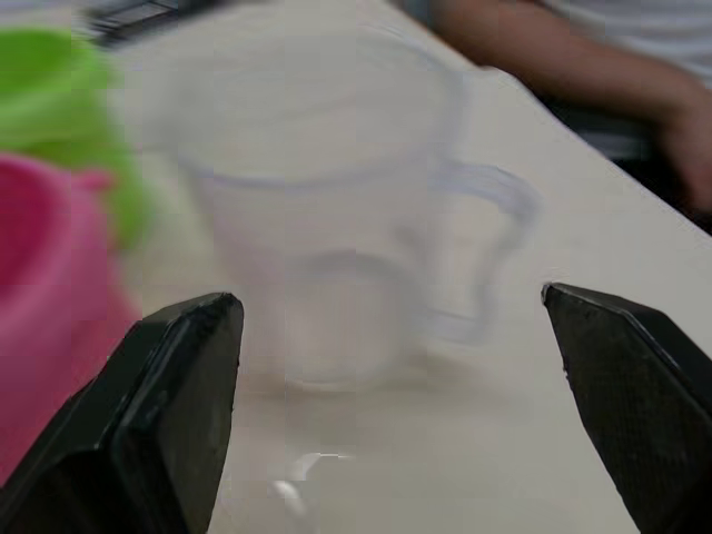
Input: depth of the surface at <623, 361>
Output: approx. 0.071 m
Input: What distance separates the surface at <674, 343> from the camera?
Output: approx. 0.066 m
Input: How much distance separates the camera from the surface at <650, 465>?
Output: approx. 0.066 m
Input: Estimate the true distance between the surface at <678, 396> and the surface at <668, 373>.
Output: approx. 0.003 m
